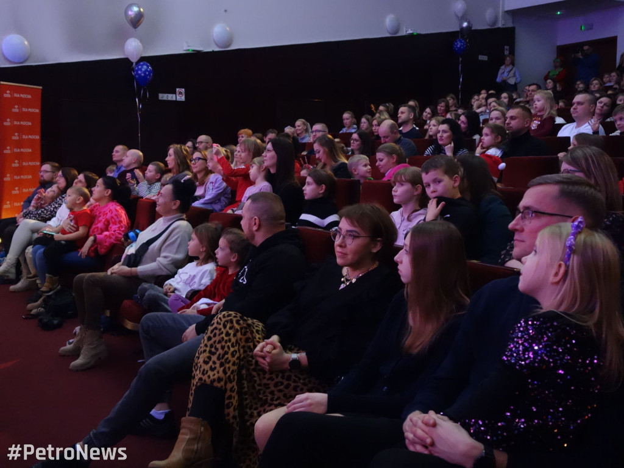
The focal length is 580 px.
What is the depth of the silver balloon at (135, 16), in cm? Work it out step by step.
Edges: (134, 3), (134, 29)
Real size ≈ 31.5 cm
Size in pixels = 29 - 3 = 26 px
Distance = focal length * real size / size in pixels = 580 * 31.5 / 26 = 702.7 cm
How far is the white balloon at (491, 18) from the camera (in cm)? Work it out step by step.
Edges: (489, 8), (493, 26)
Real size ≈ 34.0 cm
Size in pixels = sqrt((493 - 489)^2 + (26 - 8)^2) = 18 px
Distance = focal length * real size / size in pixels = 580 * 34.0 / 18 = 1095.6 cm
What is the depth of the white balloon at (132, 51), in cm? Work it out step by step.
Edges: (133, 37), (133, 63)
Real size ≈ 31.8 cm
Size in pixels = 63 - 37 = 26 px
Distance = focal length * real size / size in pixels = 580 * 31.8 / 26 = 709.4 cm
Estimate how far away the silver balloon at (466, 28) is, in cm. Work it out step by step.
Edges: (465, 18), (464, 39)
Real size ≈ 36.4 cm
Size in pixels = sqrt((465 - 464)^2 + (39 - 18)^2) = 21 px
Distance = focal length * real size / size in pixels = 580 * 36.4 / 21 = 1005.3 cm
